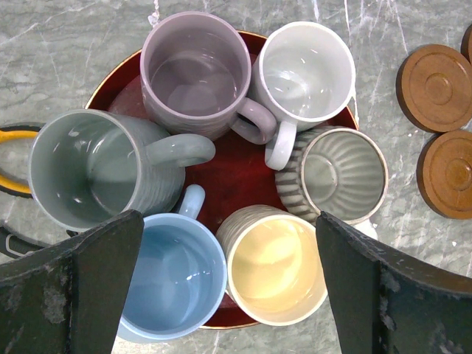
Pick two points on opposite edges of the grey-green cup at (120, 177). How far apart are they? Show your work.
Actual span ≈ 11.6 cm
Endpoints: (30, 159), (180, 189)
Span in pixels = √((180 − 30)² + (189 − 159)²) = 153 px
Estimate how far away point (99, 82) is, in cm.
32.8
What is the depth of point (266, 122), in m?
0.272
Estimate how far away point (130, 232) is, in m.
0.133
